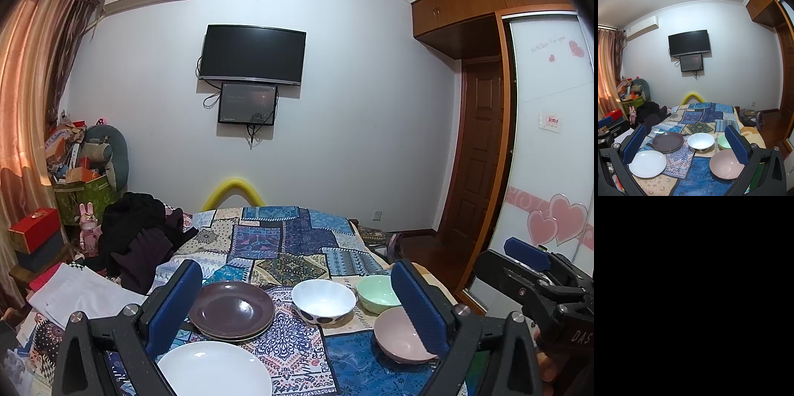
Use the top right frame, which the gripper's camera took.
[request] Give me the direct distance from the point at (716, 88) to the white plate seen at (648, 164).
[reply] 1.56 m
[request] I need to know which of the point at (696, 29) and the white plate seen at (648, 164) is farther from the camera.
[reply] the point at (696, 29)
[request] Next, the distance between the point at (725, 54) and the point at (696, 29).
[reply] 0.69 m
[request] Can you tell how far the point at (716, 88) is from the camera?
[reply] 1.68 m
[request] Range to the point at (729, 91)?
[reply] 1.67 m
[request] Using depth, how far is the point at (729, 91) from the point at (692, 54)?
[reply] 0.94 m
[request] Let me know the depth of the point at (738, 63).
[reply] 1.50 m
